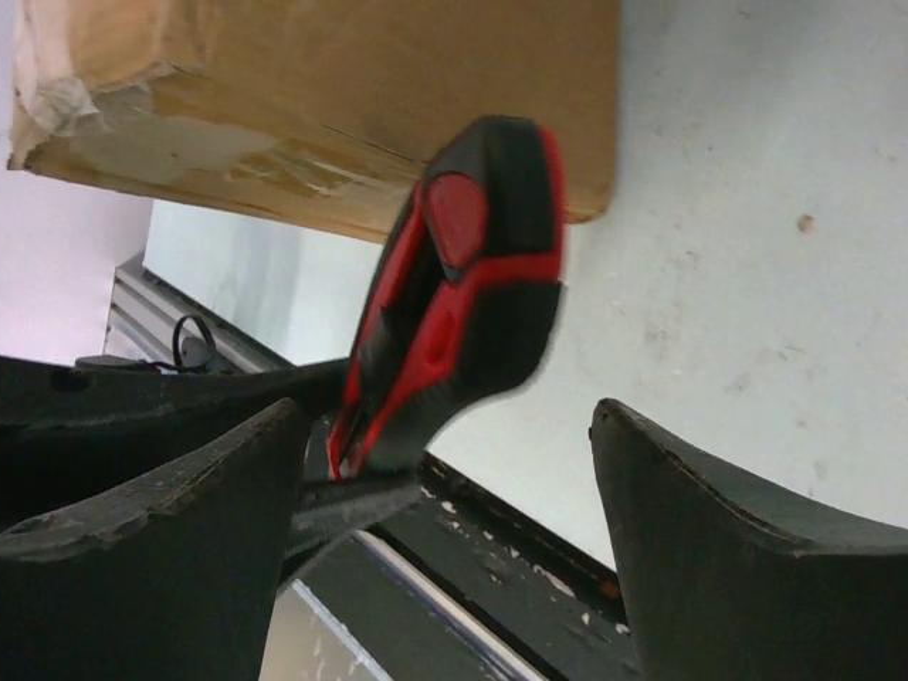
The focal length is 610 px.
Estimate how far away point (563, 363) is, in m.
0.299
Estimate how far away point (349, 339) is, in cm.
41.1
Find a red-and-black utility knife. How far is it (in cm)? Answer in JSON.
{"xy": [458, 315], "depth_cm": 9.7}
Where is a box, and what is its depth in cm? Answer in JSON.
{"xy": [257, 107], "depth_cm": 17.6}
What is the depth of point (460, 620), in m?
0.333
